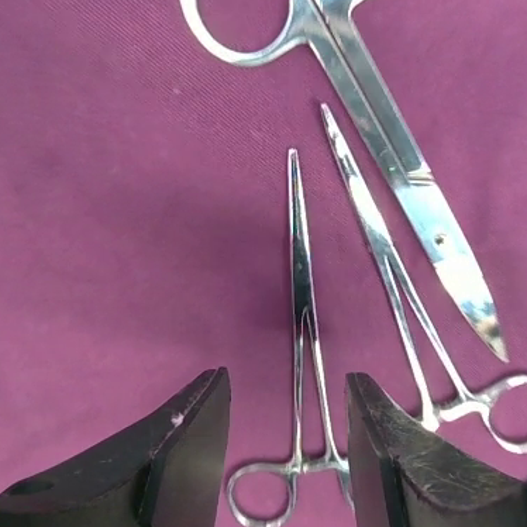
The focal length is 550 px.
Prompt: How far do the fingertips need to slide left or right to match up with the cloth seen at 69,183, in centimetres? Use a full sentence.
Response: In the left-right direction, the cloth seen at 69,183 is displaced from the claw by 5.6 centimetres to the left.

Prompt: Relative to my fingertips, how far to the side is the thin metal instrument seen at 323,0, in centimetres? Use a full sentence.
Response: With respect to the gripper tips, the lateral displacement of the thin metal instrument seen at 323,0 is 1.0 centimetres to the right.

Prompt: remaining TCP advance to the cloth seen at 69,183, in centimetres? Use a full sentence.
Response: The approach-axis offset between the TCP and the cloth seen at 69,183 is 3.7 centimetres.

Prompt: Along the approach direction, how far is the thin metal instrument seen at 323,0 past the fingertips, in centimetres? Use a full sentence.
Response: Looking down the gripper's axis, the fingertips are behind the thin metal instrument seen at 323,0 by 5.5 centimetres.

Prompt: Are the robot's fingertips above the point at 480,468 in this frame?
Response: Yes.

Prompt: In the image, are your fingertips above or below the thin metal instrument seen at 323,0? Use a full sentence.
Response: In the image, the fingertips are below the thin metal instrument seen at 323,0.

